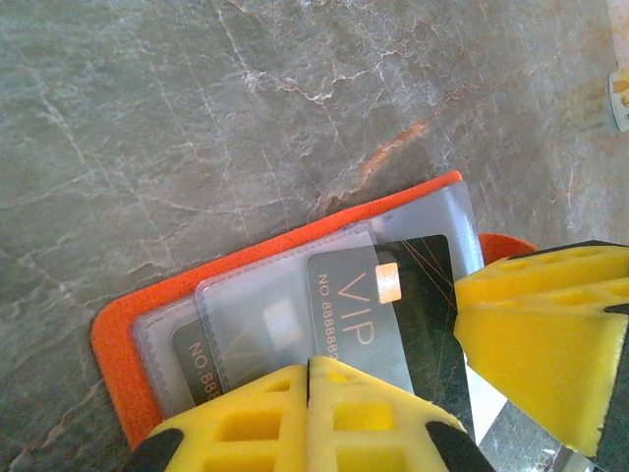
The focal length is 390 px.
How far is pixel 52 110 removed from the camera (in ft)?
0.245

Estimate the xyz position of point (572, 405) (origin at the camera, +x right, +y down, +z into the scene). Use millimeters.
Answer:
(61, 39, 89)

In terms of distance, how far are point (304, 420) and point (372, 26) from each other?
0.143 metres

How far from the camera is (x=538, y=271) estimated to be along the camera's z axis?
0.418ft

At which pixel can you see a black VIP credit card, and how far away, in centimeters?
(423, 295), 11.5 centimeters

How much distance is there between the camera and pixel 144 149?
86 millimetres

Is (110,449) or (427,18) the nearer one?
(110,449)

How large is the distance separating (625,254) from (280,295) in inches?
4.58

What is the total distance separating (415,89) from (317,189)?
0.078 metres

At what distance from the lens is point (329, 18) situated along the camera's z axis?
0.133 m

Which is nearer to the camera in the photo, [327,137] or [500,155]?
[327,137]

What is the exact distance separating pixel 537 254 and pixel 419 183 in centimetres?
5.3

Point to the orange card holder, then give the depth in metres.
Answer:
[127,333], 0.078 metres

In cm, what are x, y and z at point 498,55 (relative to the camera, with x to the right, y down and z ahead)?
(11.5, -11.0, 23.3)

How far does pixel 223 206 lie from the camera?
97mm

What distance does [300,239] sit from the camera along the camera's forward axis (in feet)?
0.359

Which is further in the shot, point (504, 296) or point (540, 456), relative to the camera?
point (540, 456)

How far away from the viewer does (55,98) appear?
2.96 inches

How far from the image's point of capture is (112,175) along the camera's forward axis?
0.081 m
